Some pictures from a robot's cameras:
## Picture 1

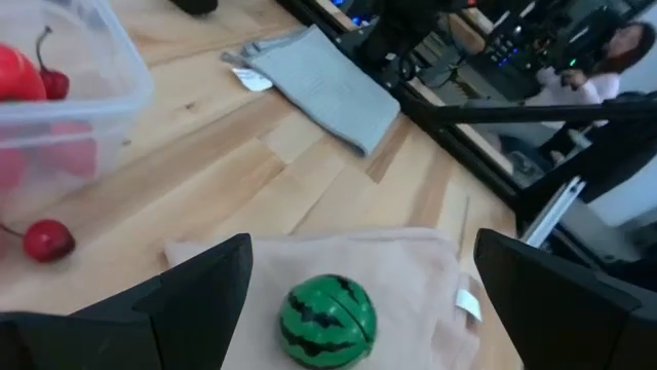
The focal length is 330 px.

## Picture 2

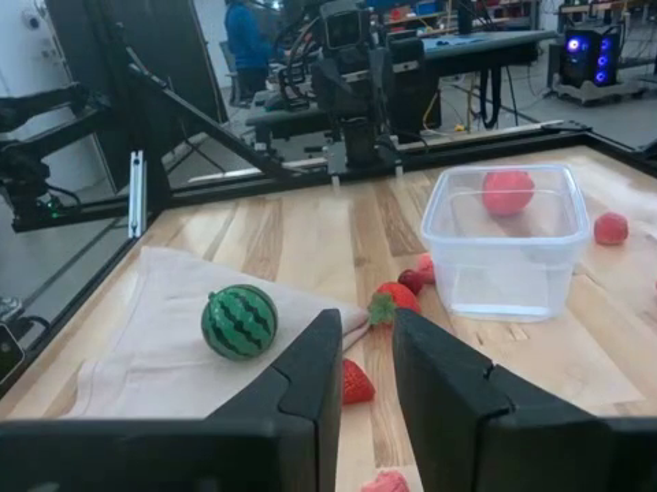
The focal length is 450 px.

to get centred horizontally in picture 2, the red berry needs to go left.
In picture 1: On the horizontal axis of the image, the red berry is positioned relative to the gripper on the left.
